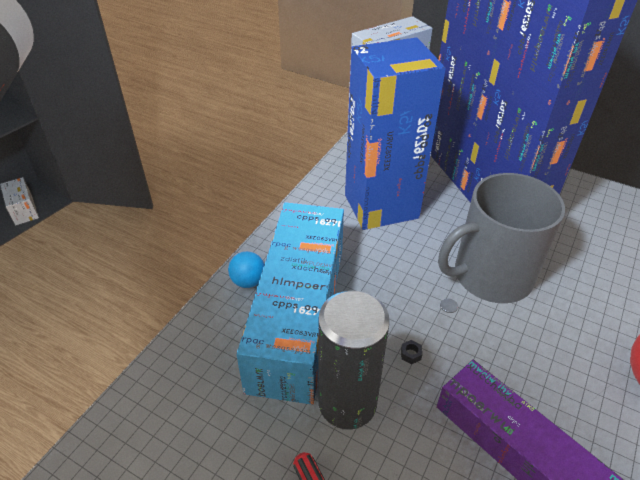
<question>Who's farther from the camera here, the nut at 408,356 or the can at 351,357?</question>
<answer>The nut</answer>
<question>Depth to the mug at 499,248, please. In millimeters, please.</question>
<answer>544 mm</answer>
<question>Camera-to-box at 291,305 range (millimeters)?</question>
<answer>507 mm</answer>
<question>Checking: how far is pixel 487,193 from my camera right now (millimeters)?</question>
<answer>592 mm</answer>
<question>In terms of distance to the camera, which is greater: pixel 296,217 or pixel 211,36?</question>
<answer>Pixel 211,36</answer>
